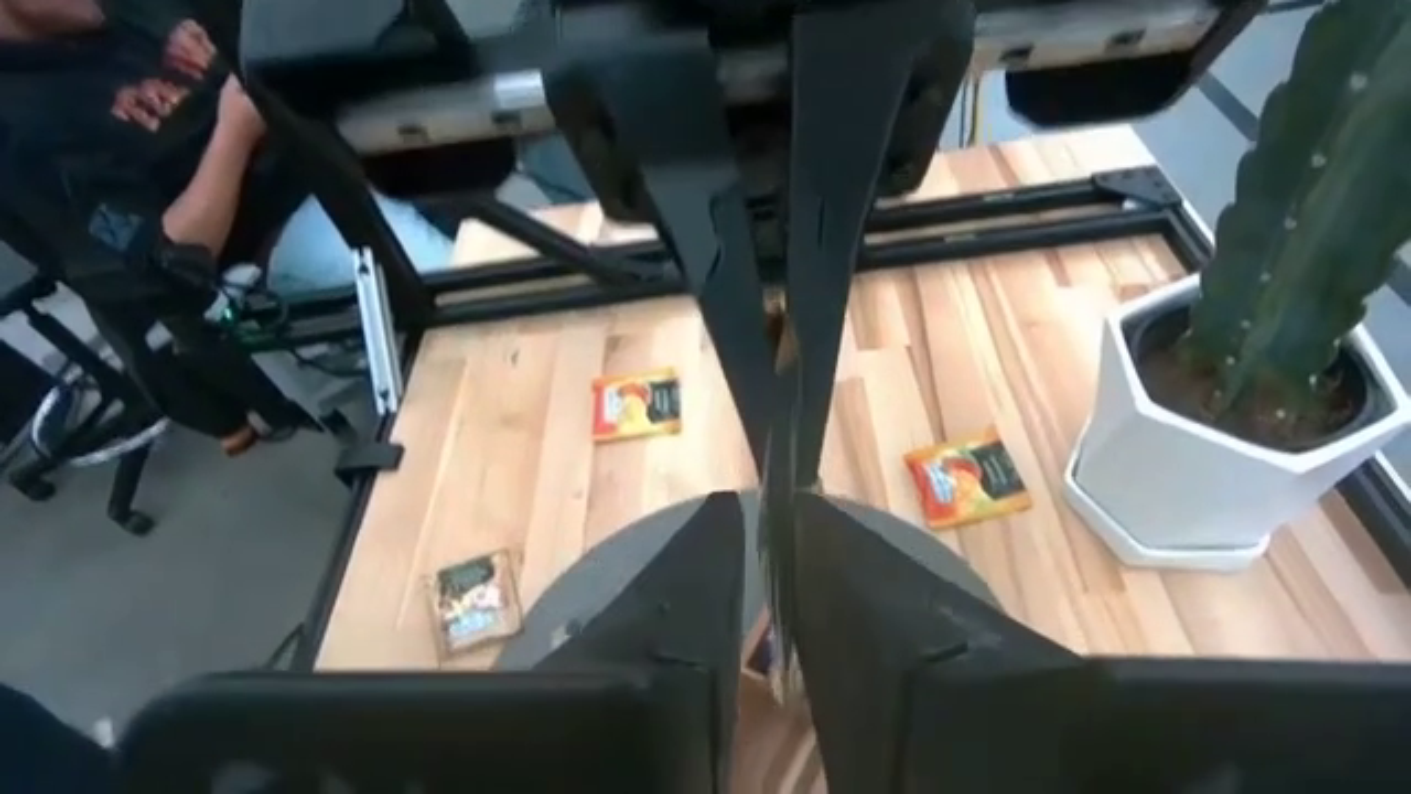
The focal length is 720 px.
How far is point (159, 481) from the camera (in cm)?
179.5
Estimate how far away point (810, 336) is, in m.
0.122
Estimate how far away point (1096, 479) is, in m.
0.459
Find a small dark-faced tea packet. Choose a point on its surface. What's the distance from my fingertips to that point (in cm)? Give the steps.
Where the fingertips would meet: at (769, 522), depth ~ 10.9 cm
Small dark-faced tea packet: at (472, 585), depth ~ 53.3 cm
Ahead = object depth - fingertip depth = 53.3 - 10.9 = 42.4 cm
Right of the fingertips ~ -18.0 cm
Down from the fingertips ~ 11.9 cm
Total distance = sqrt(ahead**2 + right**2 + down**2) = sqrt(42.4**2 + (-18.0)**2 + 11.9**2) = 47.6 cm
